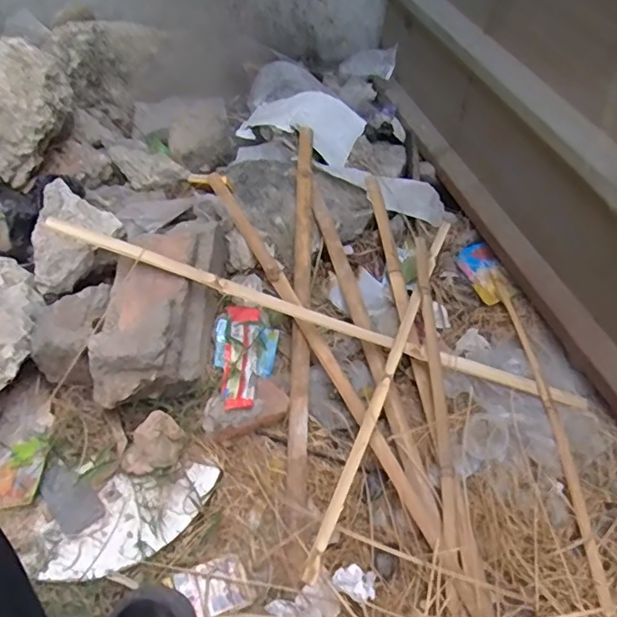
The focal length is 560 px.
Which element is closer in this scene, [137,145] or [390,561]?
[390,561]

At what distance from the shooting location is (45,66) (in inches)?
42.19

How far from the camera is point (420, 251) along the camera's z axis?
1.019m

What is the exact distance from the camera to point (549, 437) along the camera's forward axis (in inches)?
33.74

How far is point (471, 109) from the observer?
1.212 metres

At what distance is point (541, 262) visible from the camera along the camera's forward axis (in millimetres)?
1059

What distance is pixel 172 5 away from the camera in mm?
1289

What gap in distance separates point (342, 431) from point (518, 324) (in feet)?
1.282

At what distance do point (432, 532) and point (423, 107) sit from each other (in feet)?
3.275

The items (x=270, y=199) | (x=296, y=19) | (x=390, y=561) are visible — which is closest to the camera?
(x=390, y=561)

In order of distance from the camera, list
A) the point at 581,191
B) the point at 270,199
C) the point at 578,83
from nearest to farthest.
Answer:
the point at 578,83, the point at 581,191, the point at 270,199

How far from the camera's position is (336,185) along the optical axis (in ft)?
3.875

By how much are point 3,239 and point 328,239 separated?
0.585 m

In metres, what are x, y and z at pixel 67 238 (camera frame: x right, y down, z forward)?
(-0.399, -0.117, 0.926)

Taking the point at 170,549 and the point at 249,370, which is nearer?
the point at 170,549

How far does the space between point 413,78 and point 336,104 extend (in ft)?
0.738

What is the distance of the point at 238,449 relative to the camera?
2.836ft

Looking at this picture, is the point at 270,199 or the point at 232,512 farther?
the point at 270,199

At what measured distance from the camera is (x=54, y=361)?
2.793 ft

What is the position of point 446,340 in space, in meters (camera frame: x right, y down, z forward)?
(0.256, 0.059, 1.040)

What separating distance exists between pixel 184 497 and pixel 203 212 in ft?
1.651

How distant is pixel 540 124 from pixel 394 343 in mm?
459

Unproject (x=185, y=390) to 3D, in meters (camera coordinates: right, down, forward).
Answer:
(-0.195, 0.130, 0.888)
